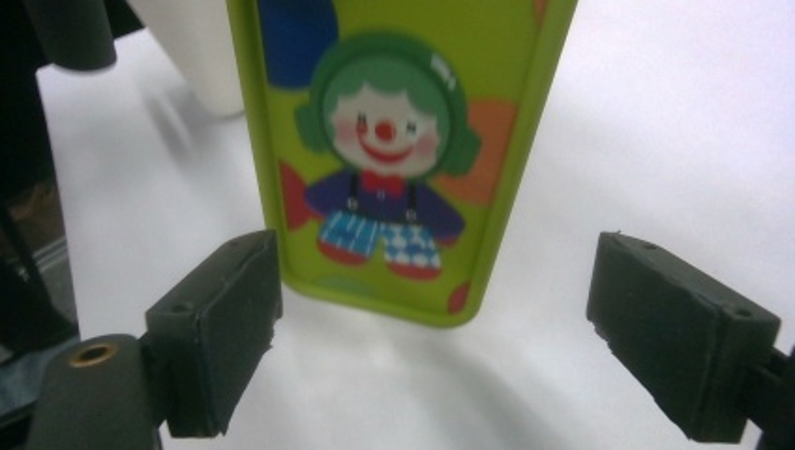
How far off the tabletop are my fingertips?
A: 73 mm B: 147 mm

A

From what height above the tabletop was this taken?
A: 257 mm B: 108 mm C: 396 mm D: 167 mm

D

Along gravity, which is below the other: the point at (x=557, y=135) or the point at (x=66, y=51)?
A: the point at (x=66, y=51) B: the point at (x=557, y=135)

B

